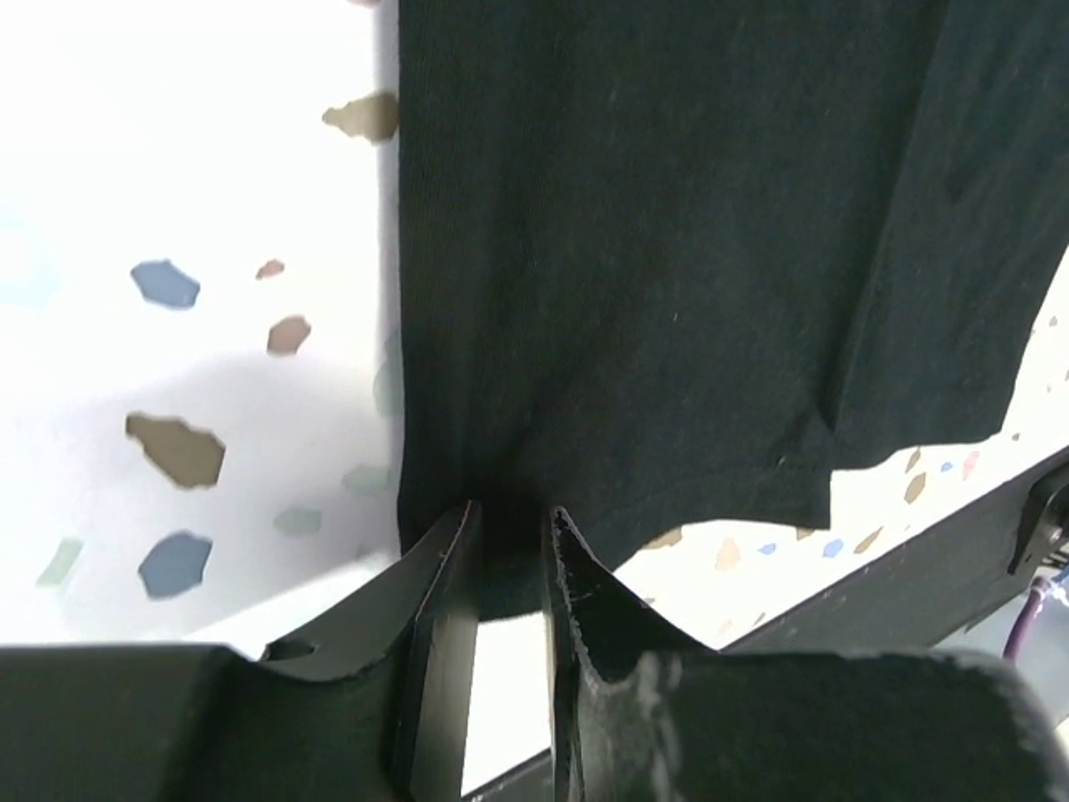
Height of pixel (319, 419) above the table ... 0.0 cm
